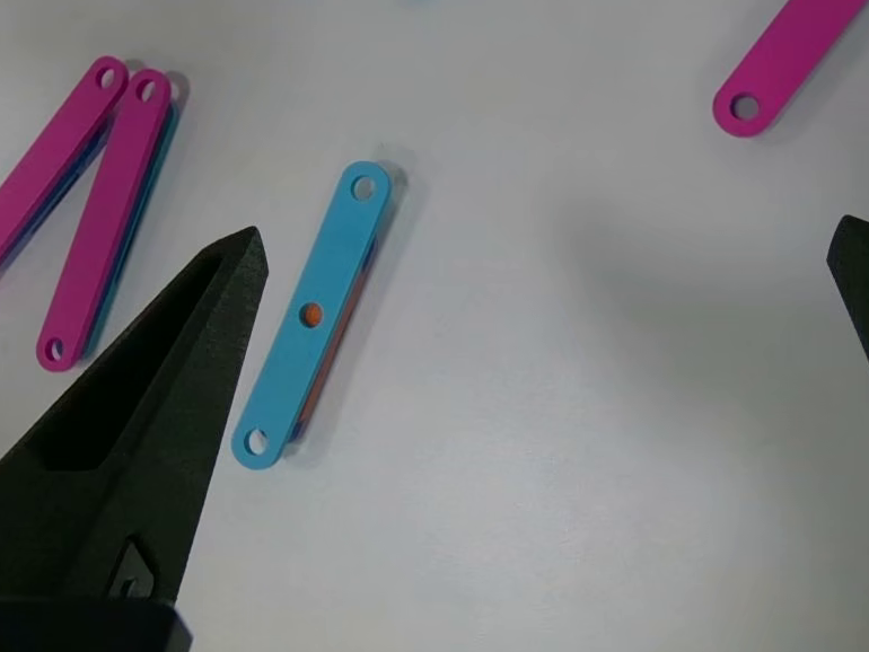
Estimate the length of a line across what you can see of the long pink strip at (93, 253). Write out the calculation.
Physical size ≈ 12.8 cm
Edges: (53, 370), (157, 71)
Size in pixels = √((157 − 53)² + (370 − 71)²) = 317 px
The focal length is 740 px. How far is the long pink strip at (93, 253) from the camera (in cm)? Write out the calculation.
Depth = focal length × physical size / size in pixels = 740 × 12.8 / 317 = 29.9 cm
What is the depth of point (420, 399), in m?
0.264
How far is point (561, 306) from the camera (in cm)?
25.5
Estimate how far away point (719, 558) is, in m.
0.232
